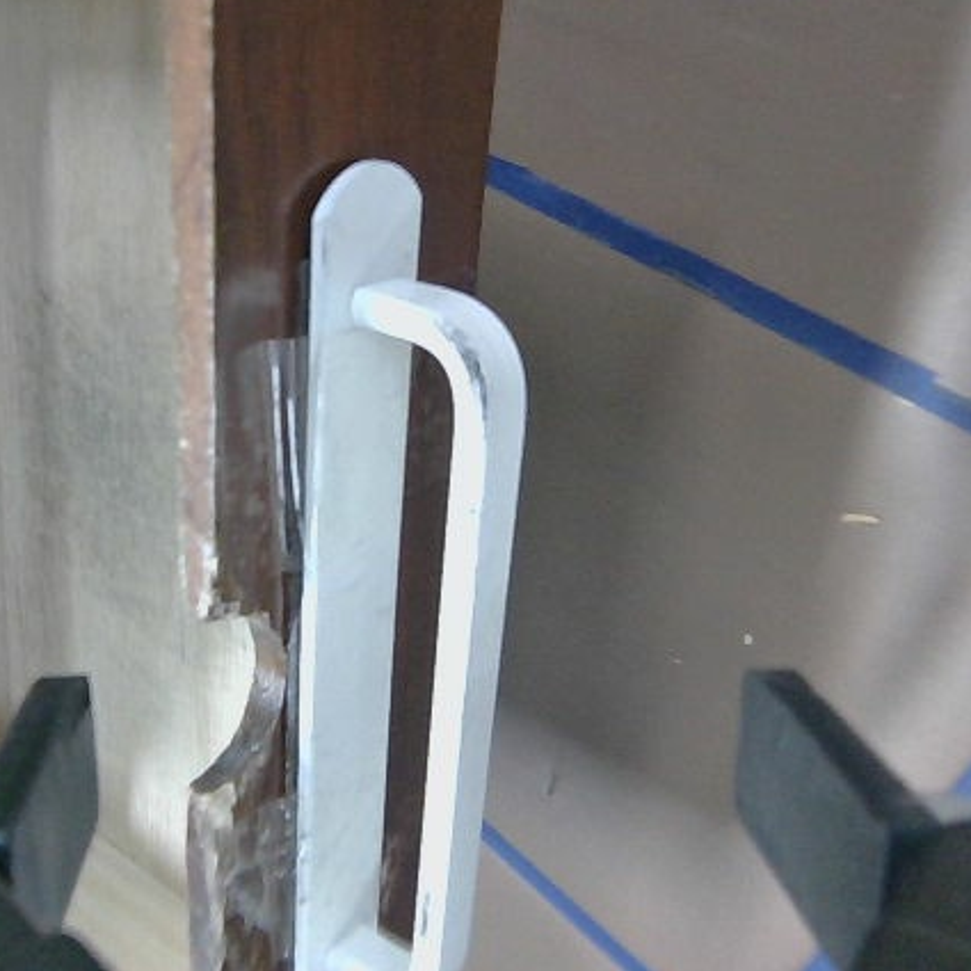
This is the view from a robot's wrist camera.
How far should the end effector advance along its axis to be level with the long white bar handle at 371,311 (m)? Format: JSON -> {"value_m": 0.04}
